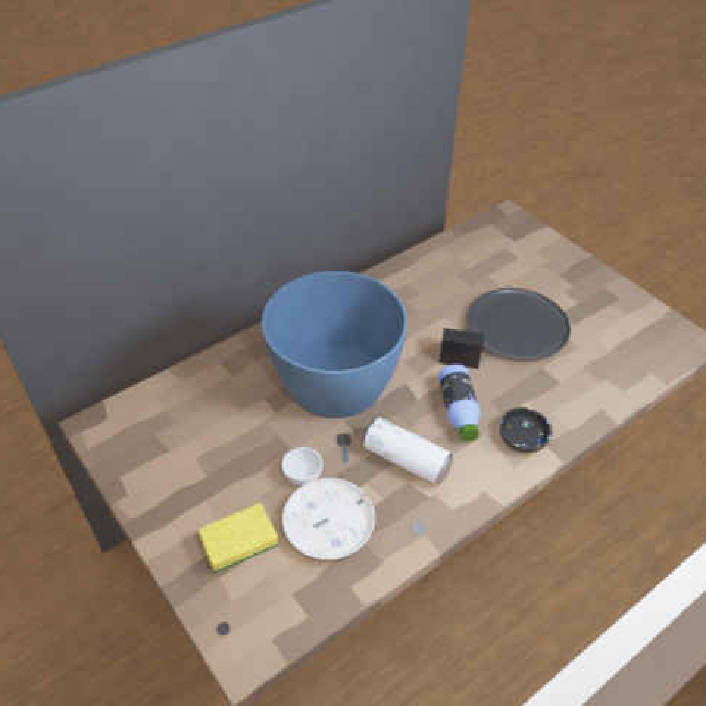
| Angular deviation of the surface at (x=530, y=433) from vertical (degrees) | 89 |
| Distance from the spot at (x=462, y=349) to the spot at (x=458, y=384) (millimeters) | 87 |
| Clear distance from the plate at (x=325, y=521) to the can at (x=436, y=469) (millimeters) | 65 |
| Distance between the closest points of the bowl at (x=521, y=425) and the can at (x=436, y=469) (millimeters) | 92 |
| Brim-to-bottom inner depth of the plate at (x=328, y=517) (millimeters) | 13 |
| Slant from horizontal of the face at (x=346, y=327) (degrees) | 74 |
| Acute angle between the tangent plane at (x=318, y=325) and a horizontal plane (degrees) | 74 |
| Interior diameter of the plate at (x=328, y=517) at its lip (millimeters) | 129 |
